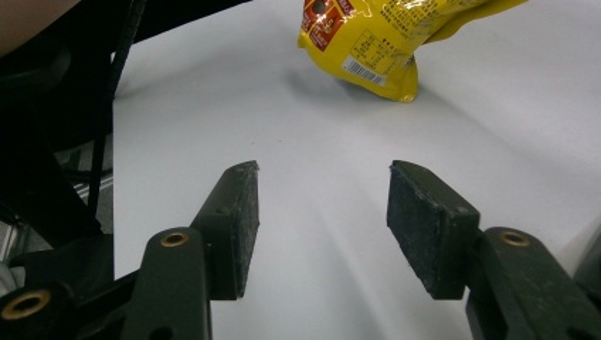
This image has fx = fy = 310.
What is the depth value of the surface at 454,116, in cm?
21.5

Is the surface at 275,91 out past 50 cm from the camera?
No

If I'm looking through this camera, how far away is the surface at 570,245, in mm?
147

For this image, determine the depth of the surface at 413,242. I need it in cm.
8.7

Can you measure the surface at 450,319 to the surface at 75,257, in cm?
28.3

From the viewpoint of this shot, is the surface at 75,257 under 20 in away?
Yes

